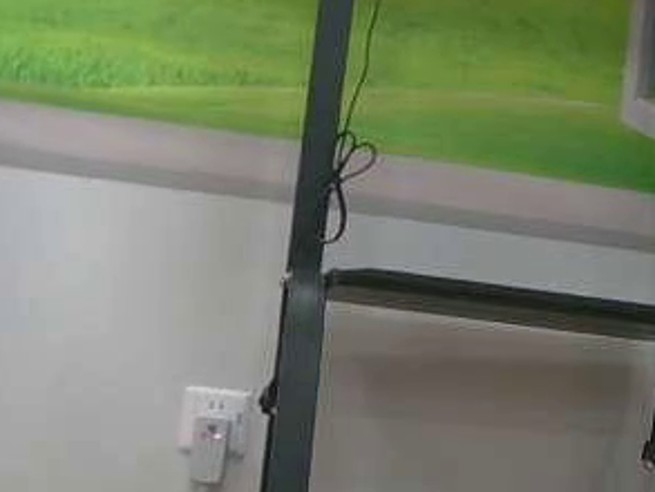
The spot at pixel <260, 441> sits 45.7 inches from the camera.
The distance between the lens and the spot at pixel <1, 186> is 46.4 inches.
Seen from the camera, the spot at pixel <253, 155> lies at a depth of 47.3 inches.
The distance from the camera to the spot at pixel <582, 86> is 48.8 inches.
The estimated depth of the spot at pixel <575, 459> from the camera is 46.8 inches.
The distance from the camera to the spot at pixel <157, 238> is 46.6 inches.
